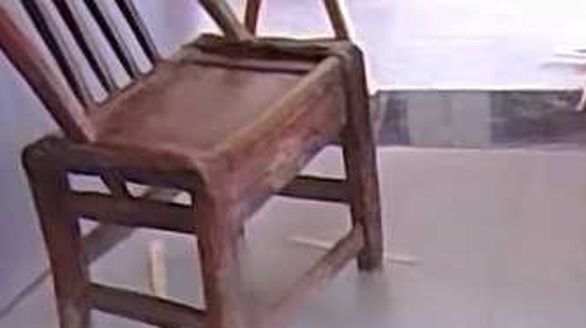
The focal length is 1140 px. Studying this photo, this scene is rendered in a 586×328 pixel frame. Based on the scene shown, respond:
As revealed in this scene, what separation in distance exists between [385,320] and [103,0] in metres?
0.556

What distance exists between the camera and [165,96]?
55.99 inches

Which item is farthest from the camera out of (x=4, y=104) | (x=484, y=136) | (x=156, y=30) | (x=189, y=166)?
(x=484, y=136)

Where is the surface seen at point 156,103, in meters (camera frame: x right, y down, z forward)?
(-0.169, -0.076, 1.419)

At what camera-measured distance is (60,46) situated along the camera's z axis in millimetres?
1474

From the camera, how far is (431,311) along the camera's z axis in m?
1.520

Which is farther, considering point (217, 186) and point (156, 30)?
point (156, 30)

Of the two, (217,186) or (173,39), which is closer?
(217,186)

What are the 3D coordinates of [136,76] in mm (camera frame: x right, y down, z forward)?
(-208, -117, 1530)

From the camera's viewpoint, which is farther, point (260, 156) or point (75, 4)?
point (75, 4)

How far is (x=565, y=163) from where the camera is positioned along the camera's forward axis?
6.278 feet

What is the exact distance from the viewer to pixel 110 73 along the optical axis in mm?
1508

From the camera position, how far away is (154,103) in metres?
1.429

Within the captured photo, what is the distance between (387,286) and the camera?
1.585 m

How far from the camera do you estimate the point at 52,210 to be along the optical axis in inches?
54.63

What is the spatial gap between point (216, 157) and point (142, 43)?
0.321 meters

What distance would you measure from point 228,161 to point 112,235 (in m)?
0.268

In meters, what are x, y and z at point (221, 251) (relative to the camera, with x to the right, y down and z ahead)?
(-0.078, 0.096, 1.265)

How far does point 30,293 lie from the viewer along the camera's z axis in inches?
59.60

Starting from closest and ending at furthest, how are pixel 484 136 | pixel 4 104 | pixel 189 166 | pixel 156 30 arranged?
pixel 189 166
pixel 4 104
pixel 156 30
pixel 484 136

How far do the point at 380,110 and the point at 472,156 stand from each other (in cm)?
40.1

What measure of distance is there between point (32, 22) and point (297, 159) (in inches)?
14.97

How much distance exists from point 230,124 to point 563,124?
0.973 m
